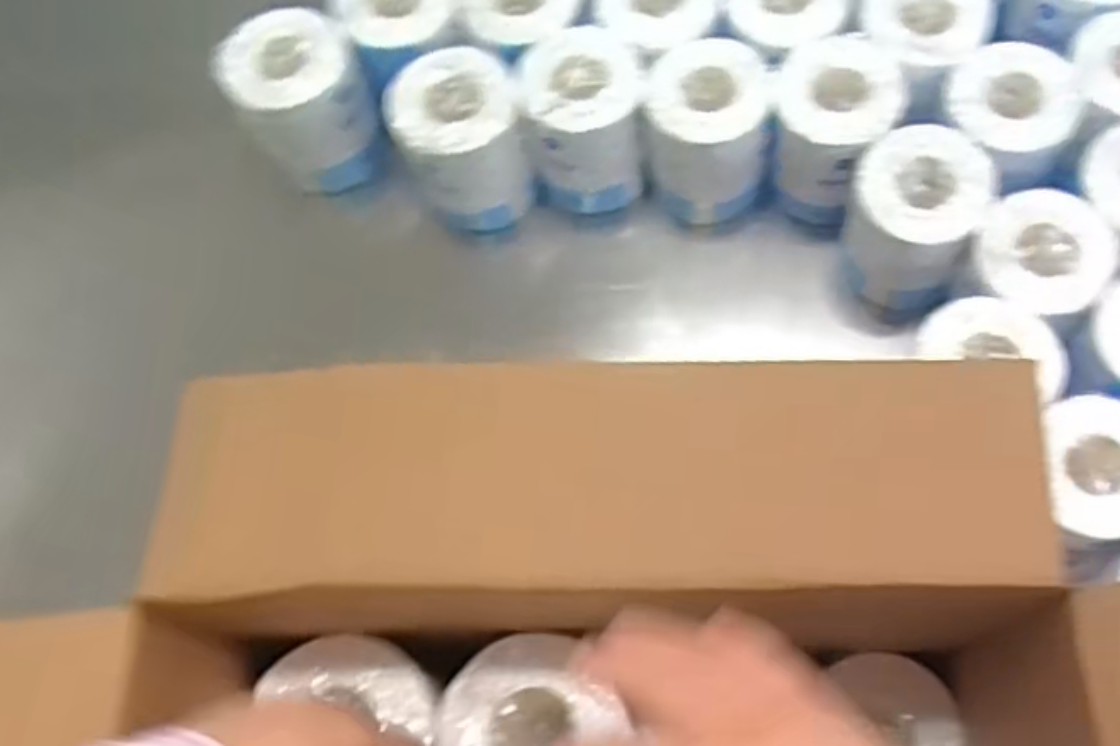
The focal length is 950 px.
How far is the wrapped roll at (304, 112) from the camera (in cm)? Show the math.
Opposite edges: (253, 16), (360, 185)
Actual size ≈ 17.0 cm
Apparent size = sqrt((360 - 253)^2 + (185 - 16)^2) = 200 px
Distance = focal length * actual size / apparent size = 950 * 17.0 / 200 = 80.8 cm
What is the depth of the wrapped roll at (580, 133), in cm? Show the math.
Opposite edges: (579, 25), (582, 215)
Actual size ≈ 15.8 cm
Apparent size = sqrt((582 - 579)^2 + (215 - 25)^2) = 190 px
Distance = focal length * actual size / apparent size = 950 * 15.8 / 190 = 79.0 cm
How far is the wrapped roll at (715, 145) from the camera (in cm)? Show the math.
Opposite edges: (706, 37), (706, 229)
Actual size ≈ 15.9 cm
Apparent size = 229 - 37 = 192 px
Distance = focal length * actual size / apparent size = 950 * 15.9 / 192 = 78.7 cm
